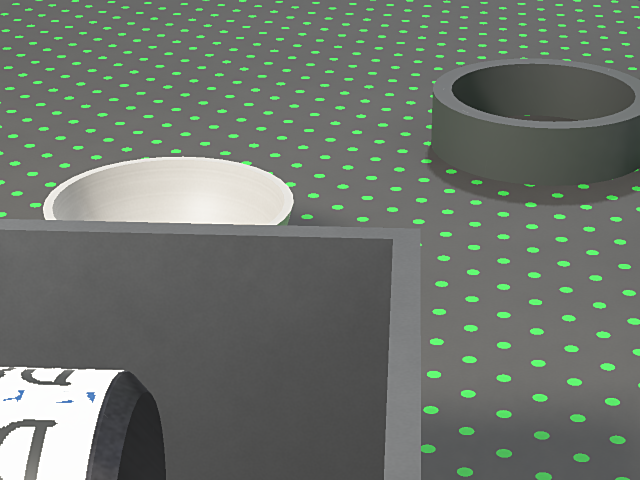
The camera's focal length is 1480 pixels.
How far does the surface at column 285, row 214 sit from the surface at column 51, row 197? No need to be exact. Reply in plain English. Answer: I get 8 centimetres.
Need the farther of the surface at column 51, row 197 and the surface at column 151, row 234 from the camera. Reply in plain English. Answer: the surface at column 51, row 197
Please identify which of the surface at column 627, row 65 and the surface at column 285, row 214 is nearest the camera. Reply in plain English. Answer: The surface at column 285, row 214 is the nearer one.
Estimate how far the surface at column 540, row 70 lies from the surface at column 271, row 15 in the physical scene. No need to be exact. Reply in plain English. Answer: Roughly 21 centimetres in a straight line.
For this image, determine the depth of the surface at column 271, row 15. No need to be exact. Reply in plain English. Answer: Maybe 81 centimetres.
